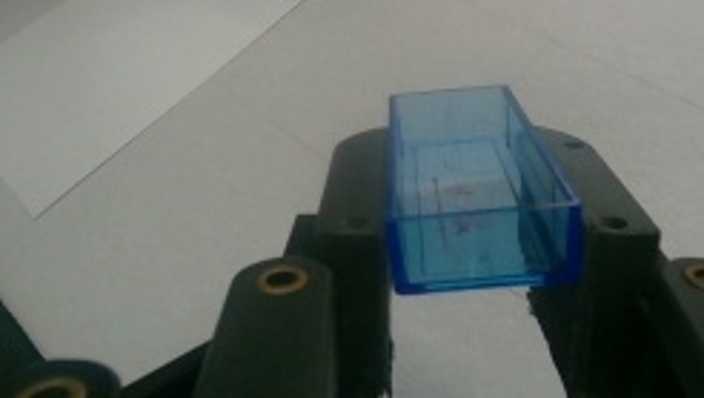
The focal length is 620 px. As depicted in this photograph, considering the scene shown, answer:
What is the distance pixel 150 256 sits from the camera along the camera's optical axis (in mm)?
221

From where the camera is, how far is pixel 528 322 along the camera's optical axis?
0.179 metres

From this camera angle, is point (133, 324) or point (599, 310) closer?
point (599, 310)

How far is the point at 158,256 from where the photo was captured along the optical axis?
8.68 inches

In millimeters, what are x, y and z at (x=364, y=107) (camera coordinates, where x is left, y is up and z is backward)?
(-5, 35, -233)

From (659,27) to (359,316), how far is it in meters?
0.200

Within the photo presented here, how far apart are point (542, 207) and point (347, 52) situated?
0.605 ft

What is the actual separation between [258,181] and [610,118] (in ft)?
0.413

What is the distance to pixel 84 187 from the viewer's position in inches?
9.60

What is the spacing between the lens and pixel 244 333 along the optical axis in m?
0.065

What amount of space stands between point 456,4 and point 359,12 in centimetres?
4.1

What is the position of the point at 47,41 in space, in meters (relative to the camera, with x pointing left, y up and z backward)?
(0.141, 0.074, -0.294)

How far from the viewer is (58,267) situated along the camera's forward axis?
22.8 cm

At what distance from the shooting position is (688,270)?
71mm

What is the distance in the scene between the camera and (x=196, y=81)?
0.260 metres

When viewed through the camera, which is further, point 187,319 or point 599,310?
point 187,319

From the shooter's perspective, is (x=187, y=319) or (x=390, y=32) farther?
(x=390, y=32)

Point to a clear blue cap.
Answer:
(476,187)
